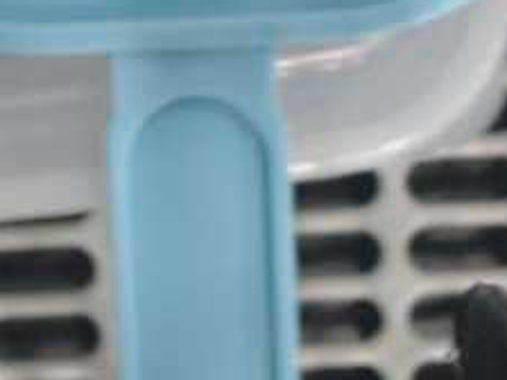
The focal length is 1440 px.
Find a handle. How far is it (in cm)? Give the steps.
Pixel: (209, 367)
Edge pixels: (116, 340), (294, 332)
Apparent size = sqrt((294 - 116)**2 + (340 - 332)**2) = 178 px
True size ~ 2.5 cm
Distance = focal length * true size / apparent size = 1440 * 2.5 / 178 = 20.2 cm
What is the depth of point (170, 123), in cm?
19.8
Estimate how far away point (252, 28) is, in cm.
19.2
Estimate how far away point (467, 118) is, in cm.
20.5
